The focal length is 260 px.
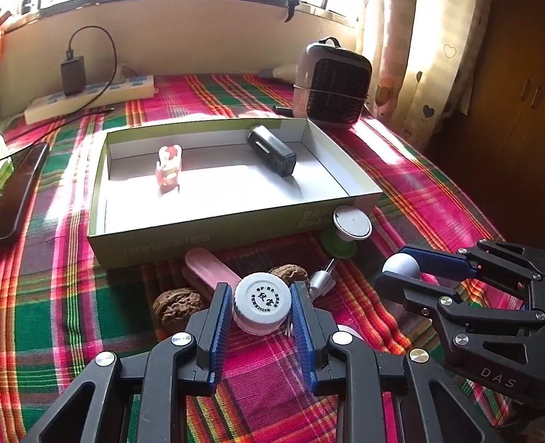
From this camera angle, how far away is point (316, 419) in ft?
0.380

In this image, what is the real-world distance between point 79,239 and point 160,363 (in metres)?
0.159

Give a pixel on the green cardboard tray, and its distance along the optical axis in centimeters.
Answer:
(194, 232), 16.1 centimeters

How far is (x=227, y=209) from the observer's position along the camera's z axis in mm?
218

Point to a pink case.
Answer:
(211, 272)

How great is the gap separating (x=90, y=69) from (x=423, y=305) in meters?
0.639

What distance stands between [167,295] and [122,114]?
0.316 metres

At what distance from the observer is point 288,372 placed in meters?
0.135

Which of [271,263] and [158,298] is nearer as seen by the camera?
[158,298]

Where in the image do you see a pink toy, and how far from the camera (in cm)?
[168, 166], 21.7 cm

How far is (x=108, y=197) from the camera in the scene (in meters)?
0.196

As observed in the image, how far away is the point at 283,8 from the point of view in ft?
1.527

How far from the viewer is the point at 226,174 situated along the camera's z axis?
25.1cm

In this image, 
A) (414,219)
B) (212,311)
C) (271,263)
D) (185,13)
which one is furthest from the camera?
(185,13)

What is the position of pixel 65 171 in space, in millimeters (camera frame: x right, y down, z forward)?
(-226, -56, 210)

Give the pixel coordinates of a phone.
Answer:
[6, 199]

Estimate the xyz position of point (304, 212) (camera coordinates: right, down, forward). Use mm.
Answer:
(24, -7, 195)

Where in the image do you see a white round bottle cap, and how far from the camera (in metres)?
(262,302), 0.112 metres

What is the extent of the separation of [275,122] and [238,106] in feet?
0.452

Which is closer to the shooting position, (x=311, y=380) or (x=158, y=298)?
(x=311, y=380)

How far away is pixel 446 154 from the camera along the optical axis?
0.865 metres

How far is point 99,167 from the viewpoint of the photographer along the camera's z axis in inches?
6.99
